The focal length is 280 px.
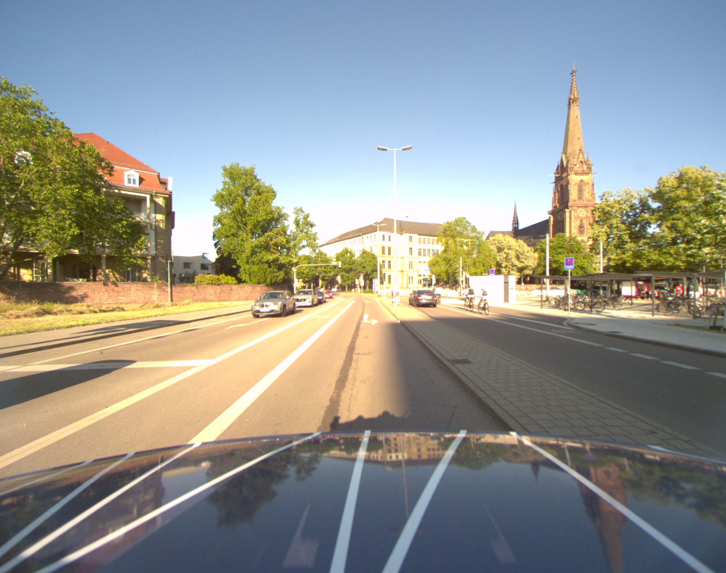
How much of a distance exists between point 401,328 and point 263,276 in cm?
3433

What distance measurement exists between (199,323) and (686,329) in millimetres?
22966

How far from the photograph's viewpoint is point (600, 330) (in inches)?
405

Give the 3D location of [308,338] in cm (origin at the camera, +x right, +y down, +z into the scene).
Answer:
(-185, 181, 971)

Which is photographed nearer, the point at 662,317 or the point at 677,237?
the point at 662,317

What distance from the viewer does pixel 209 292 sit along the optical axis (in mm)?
34429

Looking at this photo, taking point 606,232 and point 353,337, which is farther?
point 606,232

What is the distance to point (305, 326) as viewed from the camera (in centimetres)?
1285

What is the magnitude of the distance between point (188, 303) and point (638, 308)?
37.1 meters

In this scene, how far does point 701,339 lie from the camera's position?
8.67 m

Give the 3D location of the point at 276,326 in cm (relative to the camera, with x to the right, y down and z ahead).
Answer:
(-412, 190, 1350)

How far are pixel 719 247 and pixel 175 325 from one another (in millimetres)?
23971

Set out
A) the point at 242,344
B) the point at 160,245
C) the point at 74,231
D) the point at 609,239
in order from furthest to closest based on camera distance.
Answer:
the point at 609,239
the point at 160,245
the point at 74,231
the point at 242,344

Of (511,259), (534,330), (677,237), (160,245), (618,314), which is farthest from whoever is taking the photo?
(511,259)

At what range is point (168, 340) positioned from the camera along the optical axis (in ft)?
33.6

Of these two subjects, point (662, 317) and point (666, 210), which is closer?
point (662, 317)

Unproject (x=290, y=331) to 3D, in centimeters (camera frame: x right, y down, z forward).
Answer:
(-294, 185, 1147)

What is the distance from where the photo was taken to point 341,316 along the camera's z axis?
17.1 meters

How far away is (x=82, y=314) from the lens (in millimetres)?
17574

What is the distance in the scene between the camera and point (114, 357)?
308 inches

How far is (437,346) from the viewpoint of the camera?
23.5 feet

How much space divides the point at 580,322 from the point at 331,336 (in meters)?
11.4

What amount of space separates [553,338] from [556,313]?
31.6 ft
